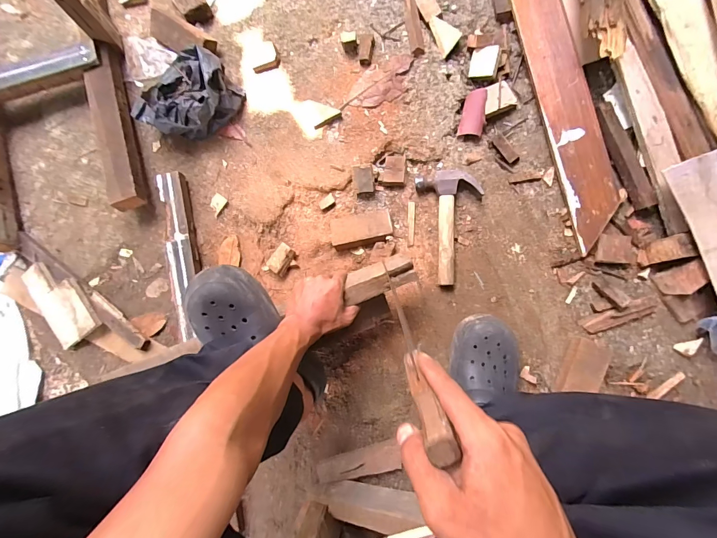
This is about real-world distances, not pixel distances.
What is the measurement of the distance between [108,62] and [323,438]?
2.881 ft

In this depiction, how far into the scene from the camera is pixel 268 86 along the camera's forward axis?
2.536 ft

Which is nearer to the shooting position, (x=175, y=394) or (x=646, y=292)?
(x=175, y=394)

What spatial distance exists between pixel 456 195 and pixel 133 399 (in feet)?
1.93

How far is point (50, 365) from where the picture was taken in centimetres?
75.6

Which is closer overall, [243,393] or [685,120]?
[243,393]

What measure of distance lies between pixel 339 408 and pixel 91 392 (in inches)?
18.05

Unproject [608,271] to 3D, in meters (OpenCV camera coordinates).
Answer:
(0.457, 0.004, 0.673)

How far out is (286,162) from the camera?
755 millimetres

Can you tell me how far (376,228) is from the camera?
2.323 ft

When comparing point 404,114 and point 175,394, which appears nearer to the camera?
point 175,394

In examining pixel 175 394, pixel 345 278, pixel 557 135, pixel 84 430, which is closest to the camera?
pixel 84 430

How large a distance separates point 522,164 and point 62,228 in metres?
0.97

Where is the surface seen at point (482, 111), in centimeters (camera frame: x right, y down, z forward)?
(24.2, -30.5, 71.5)

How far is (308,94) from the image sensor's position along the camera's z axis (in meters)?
0.77

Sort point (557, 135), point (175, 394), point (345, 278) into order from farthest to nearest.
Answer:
point (557, 135)
point (345, 278)
point (175, 394)

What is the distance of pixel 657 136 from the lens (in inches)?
25.37

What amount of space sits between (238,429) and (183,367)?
0.600ft

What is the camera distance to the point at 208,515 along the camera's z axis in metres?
0.24

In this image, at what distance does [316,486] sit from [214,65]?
2.687 feet

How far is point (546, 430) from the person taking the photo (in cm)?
43.2

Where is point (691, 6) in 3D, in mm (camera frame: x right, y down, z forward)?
(558, -440, 615)

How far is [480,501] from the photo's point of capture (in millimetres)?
205
